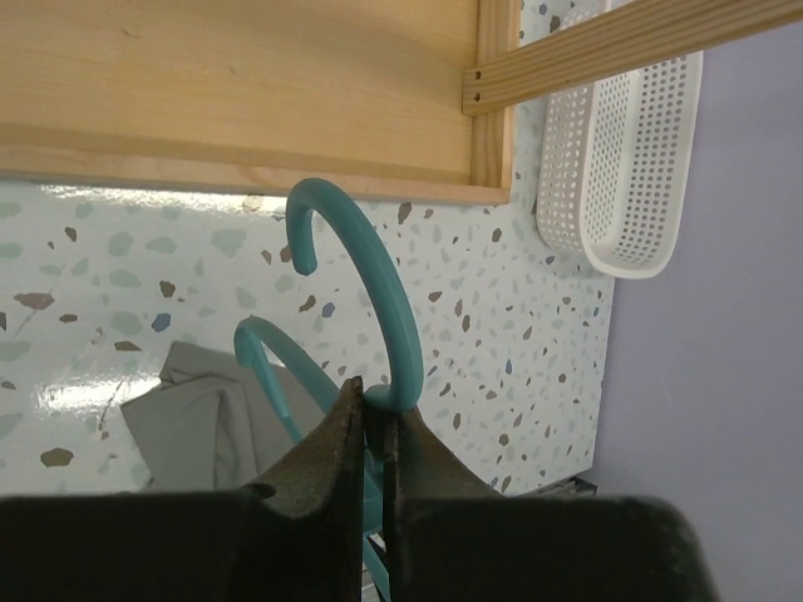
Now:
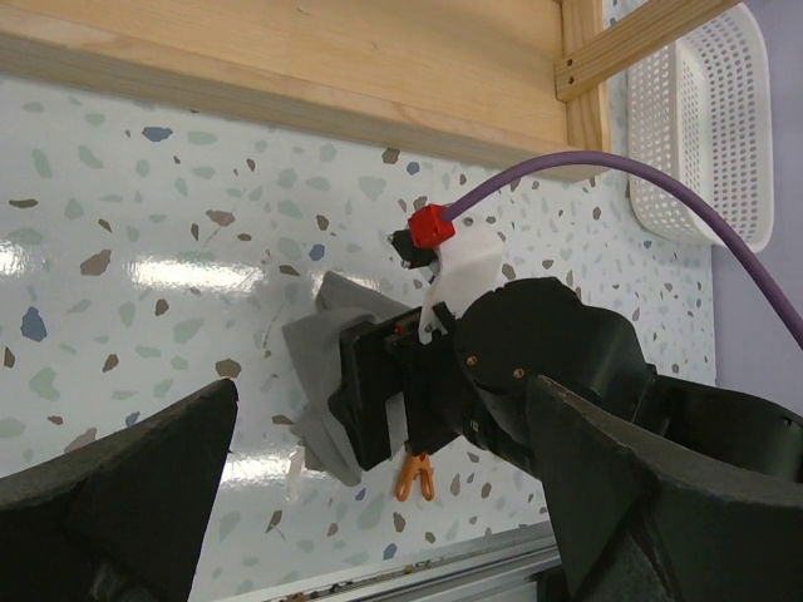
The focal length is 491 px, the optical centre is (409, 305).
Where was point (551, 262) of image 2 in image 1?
[439, 294]
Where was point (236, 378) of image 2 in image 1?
[67, 465]
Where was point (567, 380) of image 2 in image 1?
moved
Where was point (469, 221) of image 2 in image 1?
moved
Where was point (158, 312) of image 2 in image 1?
out of view
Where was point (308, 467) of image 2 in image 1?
hidden
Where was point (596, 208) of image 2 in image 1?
[497, 230]
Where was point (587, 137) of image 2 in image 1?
[489, 165]
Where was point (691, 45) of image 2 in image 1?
hidden
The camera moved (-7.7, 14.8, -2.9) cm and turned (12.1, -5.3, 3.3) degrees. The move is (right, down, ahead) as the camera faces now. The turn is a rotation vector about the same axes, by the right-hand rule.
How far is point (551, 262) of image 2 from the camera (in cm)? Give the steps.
In image 1: (439, 294)
Lens distortion: small
Without the rotation = (439, 294) rotated by (-12.1, 5.3, -3.3) degrees = (488, 396)
Shift in y = 396 − 262 = 134 px
Pixels from centre = 396 − 305 = 91 px
Depth = (focal length × move down − pixels from centre × move ahead) ÷ shift = (491 × 14.8 − 91 × (-2.9)) ÷ 134 = (7266.8 − (-263.9)) ÷ 134 = 7530.7 ÷ 134 = 56.2 cm
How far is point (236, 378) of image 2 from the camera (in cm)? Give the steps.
In image 1: (67, 465)
Lens distortion: small
Without the rotation = (67, 465) rotated by (-12.1, 5.3, -3.3) degrees = (114, 596)
Shift in y = 596 − 378 = 218 px
Pixels from centre = 596 − 305 = 291 px
Depth = (focal length × move down − pixels from centre × move ahead) ÷ shift = (491 × 14.8 − 291 × (-2.9)) ÷ 218 = (7266.8 − (-843.9)) ÷ 218 = 8110.7 ÷ 218 = 37.2 cm
